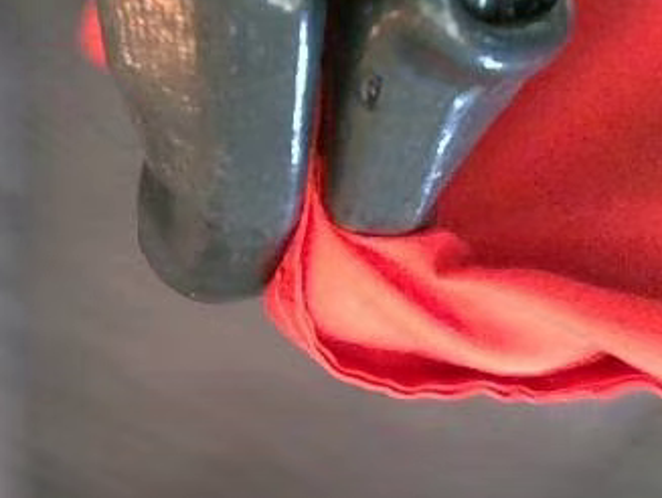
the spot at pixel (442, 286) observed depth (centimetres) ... 8.2
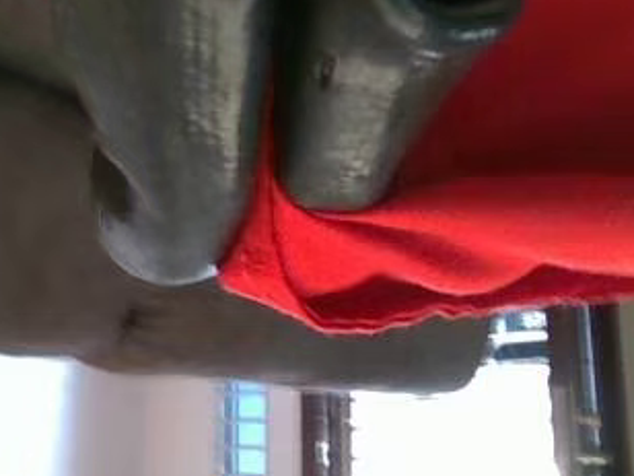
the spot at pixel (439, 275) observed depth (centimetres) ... 8.4
